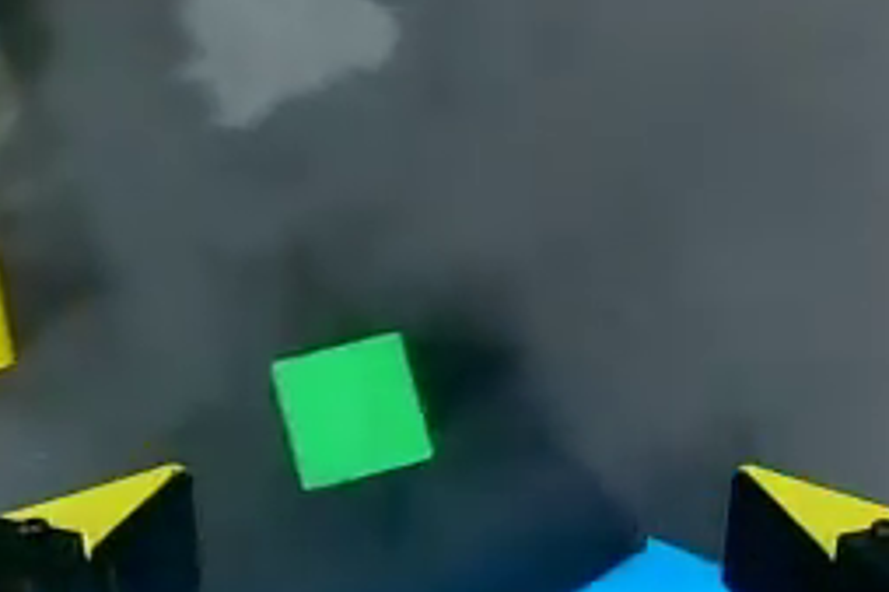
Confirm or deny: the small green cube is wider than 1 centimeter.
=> yes
